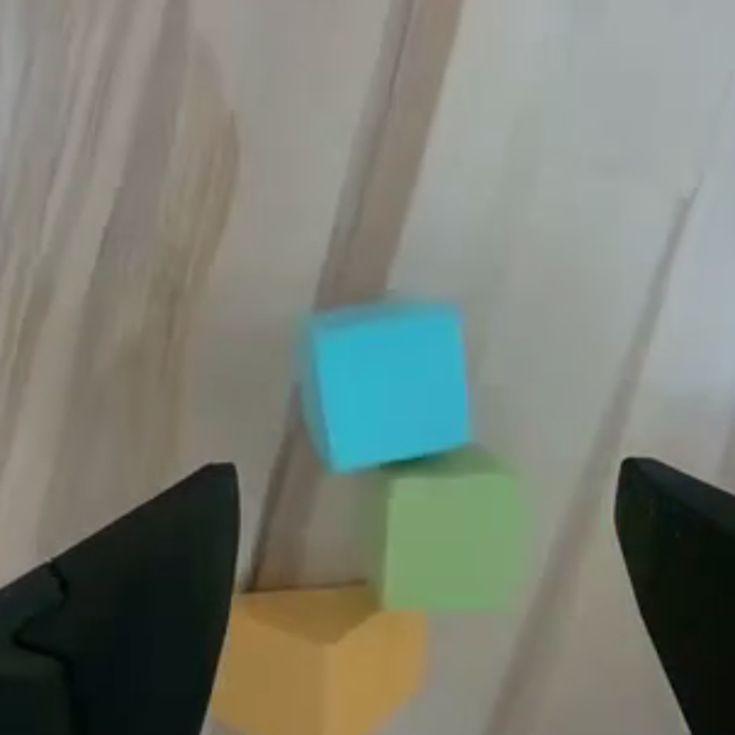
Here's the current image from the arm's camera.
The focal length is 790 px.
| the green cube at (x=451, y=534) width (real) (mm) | 30 |
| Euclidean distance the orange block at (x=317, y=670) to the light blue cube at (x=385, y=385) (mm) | 63 |
